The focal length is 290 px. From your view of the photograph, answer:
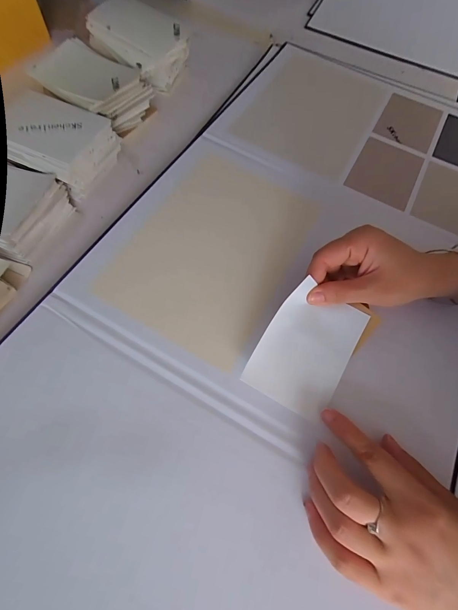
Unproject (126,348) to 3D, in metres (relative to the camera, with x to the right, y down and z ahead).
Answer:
(-0.092, 0.039, 0.265)

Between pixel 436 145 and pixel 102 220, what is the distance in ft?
1.50

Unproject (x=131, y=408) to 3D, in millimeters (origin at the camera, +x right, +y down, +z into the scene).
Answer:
(-160, 171, 483)

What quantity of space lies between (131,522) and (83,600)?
87 mm

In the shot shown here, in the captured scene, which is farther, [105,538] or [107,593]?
[105,538]

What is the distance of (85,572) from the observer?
0.33 m

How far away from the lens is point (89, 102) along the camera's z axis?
13.29 inches

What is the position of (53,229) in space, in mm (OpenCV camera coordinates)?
(-189, -81, 317)

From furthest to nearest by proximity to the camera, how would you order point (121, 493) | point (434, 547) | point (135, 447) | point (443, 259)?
1. point (135, 447)
2. point (121, 493)
3. point (443, 259)
4. point (434, 547)

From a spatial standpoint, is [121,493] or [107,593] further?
[121,493]

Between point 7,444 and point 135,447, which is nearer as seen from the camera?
point 7,444

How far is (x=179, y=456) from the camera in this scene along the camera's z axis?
0.47m

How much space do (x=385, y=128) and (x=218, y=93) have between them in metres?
0.27

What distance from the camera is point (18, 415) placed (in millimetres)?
391

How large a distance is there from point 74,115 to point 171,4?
1.441ft

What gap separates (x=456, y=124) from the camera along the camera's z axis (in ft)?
1.43

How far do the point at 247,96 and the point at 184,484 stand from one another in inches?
22.92

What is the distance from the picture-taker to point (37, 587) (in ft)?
0.98

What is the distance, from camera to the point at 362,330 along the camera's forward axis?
0.885 ft

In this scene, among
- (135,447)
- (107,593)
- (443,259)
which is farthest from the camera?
(135,447)

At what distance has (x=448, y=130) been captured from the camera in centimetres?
42.9

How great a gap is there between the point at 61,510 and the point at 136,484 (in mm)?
96

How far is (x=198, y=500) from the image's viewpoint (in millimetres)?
434
